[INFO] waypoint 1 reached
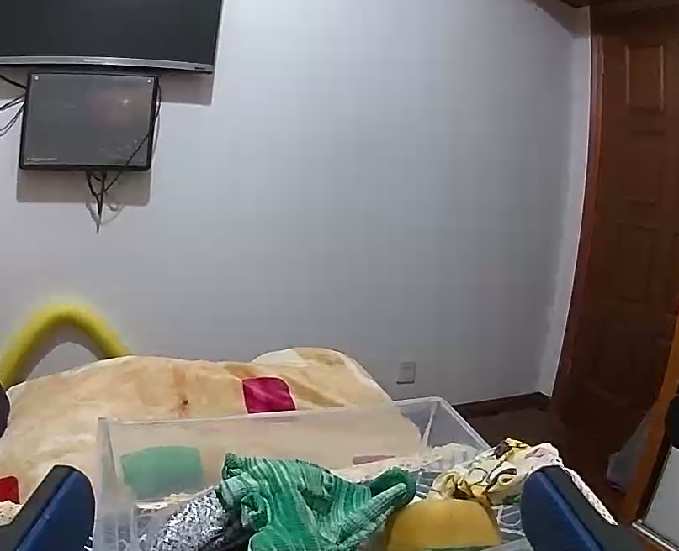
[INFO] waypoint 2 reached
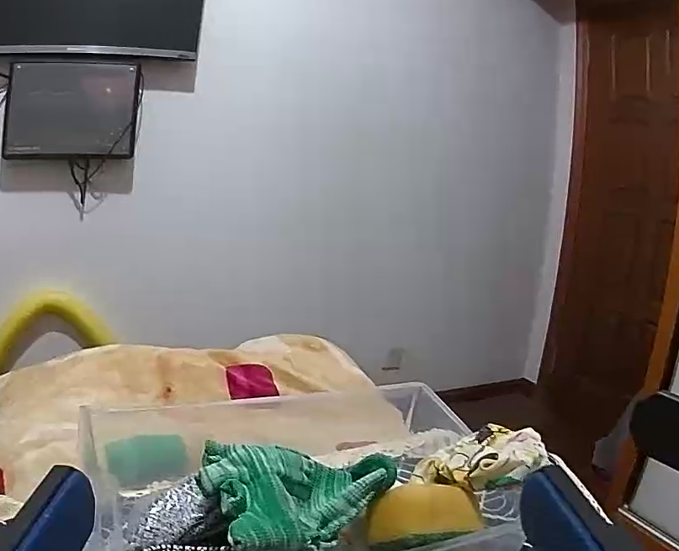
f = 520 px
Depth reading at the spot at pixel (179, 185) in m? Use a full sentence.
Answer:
Seen from the camera, the spot at pixel (179, 185) lies at a depth of 1.56 m.
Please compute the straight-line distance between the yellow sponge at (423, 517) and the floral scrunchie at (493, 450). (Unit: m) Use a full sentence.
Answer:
The yellow sponge at (423, 517) and the floral scrunchie at (493, 450) sit about 0.06 m from each other.
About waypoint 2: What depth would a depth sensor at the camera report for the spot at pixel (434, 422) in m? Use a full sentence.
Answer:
The spot at pixel (434, 422) is at a depth of 0.38 m.
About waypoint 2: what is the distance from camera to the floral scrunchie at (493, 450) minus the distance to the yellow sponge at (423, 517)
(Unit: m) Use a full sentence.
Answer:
Along the optical axis, the floral scrunchie at (493, 450) is offset behind the yellow sponge at (423, 517) by 0.04 m.
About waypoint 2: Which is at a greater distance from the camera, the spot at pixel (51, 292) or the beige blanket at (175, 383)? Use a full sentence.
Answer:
Between the spot at pixel (51, 292) and the beige blanket at (175, 383), the one lying at greater depth is the spot at pixel (51, 292).
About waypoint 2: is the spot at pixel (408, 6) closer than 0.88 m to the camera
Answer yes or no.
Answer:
No
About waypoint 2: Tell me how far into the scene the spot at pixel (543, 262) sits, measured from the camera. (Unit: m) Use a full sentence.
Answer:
The estimated depth of the spot at pixel (543, 262) from the camera is 2.43 m.
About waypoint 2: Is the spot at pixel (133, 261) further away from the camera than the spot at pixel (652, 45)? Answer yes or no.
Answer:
No
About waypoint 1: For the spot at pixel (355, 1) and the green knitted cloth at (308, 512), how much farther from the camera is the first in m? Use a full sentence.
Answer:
The depth gap between the green knitted cloth at (308, 512) and the farther spot at pixel (355, 1) is 1.48 m.
